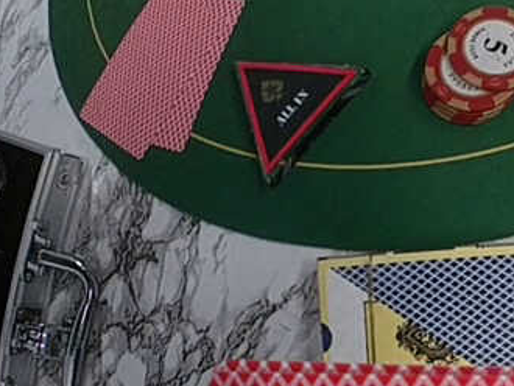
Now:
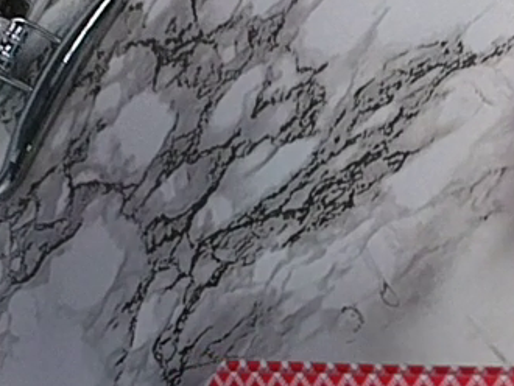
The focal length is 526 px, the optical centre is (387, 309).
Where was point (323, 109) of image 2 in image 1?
[214, 351]
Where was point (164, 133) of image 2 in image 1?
[143, 375]
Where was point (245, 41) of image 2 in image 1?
[167, 319]
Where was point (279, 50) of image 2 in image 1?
[185, 322]
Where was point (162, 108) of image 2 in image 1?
[138, 361]
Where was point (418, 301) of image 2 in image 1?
out of view
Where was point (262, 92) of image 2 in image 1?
[184, 347]
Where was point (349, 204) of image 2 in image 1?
out of view
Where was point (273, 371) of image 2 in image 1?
on the gripper
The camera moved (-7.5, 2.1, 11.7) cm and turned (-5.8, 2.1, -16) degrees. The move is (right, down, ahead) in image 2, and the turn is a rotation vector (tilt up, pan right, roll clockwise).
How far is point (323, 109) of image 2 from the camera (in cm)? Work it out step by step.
Same point in image 1: (214, 351)
Lens distortion: too large to triangulate
Depth ≈ 12.4 cm
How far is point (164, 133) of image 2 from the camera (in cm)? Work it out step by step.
Same point in image 1: (143, 375)
Lens distortion: too large to triangulate
Depth ≈ 13.3 cm
